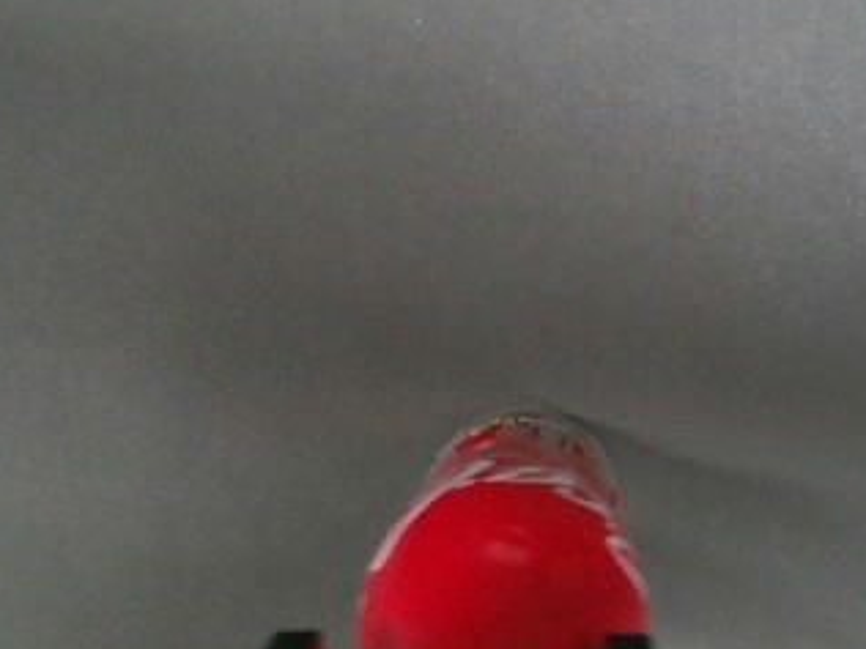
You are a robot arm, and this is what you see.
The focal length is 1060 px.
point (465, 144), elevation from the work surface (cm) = 0.0
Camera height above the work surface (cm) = 29.2
